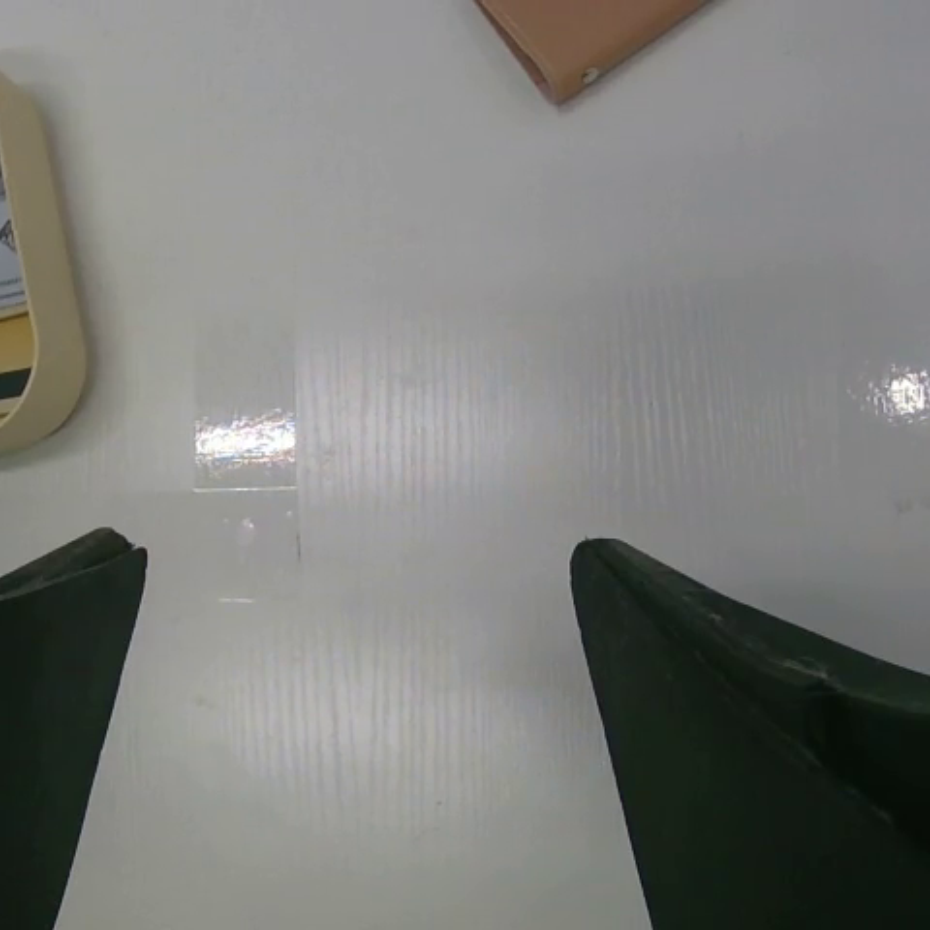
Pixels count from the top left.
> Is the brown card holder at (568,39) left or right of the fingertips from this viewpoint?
right
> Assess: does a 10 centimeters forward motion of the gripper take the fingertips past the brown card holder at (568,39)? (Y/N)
N
